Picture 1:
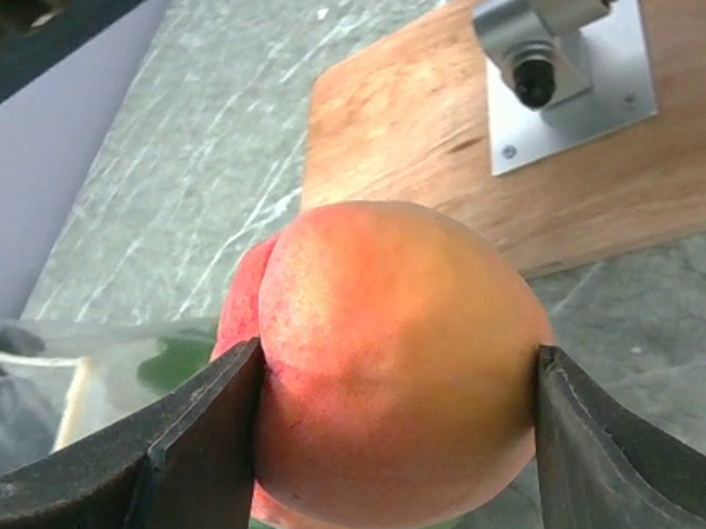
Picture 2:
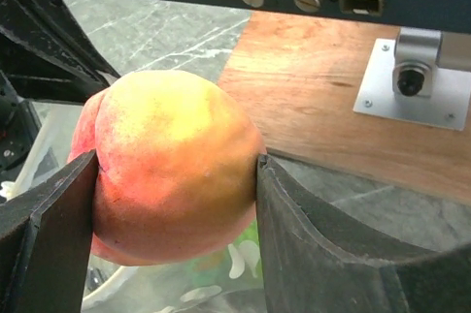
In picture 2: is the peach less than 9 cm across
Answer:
yep
